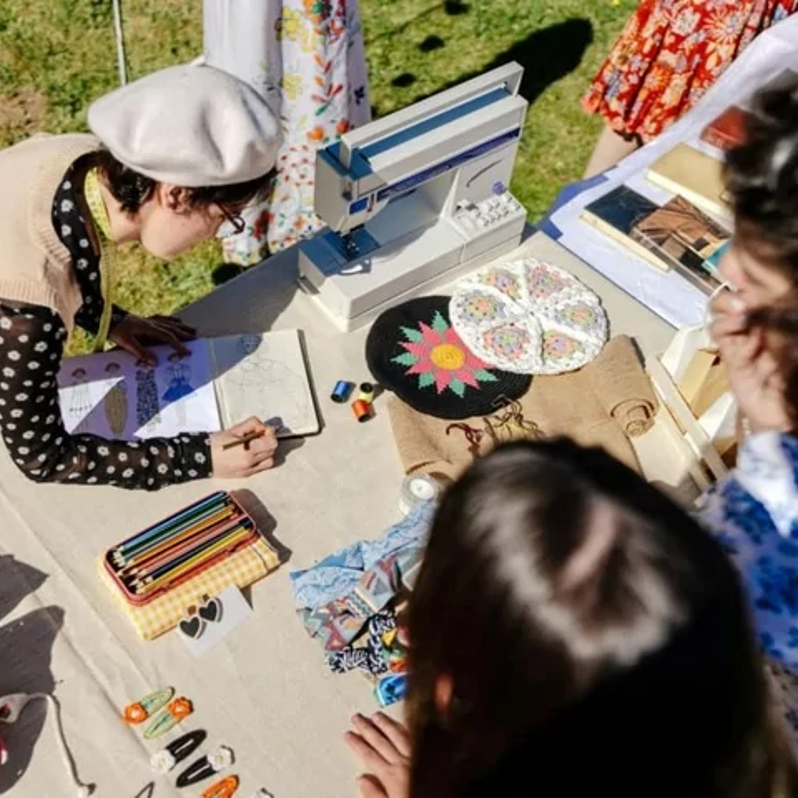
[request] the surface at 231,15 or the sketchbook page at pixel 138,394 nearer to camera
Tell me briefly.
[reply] The sketchbook page at pixel 138,394 is the nearer one.
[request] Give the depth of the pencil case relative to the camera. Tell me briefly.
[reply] Maybe 1.70 m.
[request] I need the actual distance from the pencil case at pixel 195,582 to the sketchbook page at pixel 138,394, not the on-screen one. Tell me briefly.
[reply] approx 0.34 m
